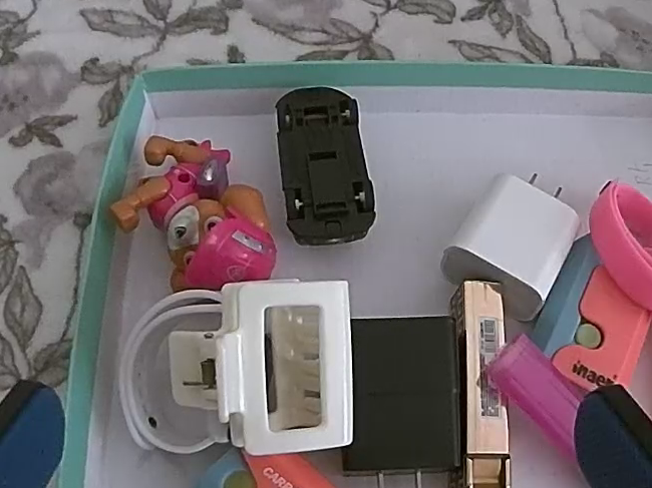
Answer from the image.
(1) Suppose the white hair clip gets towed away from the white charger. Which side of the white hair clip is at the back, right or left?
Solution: Right.
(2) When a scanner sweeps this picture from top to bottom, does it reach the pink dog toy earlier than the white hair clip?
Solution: Yes.
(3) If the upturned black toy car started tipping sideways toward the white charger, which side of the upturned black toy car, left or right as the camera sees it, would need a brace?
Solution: Right.
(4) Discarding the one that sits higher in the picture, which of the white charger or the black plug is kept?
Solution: The black plug.
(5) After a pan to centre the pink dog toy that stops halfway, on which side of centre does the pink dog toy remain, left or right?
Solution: Left.
